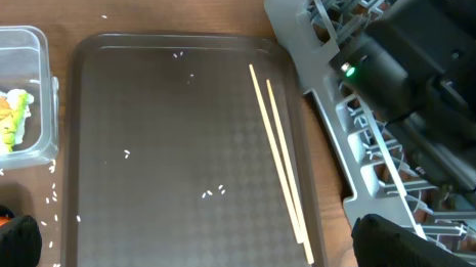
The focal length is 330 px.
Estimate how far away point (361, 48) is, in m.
0.216
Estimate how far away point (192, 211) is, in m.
0.394
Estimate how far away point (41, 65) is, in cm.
31.7
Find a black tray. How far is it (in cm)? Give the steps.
Pixel: (166, 240)
Opposite edges: (68, 166), (308, 166)
Apparent size = 308 − 68 = 240 px
True size ≈ 29.8 cm
Depth = focal length × true size / apparent size = 330 × 29.8 / 240 = 41.0 cm
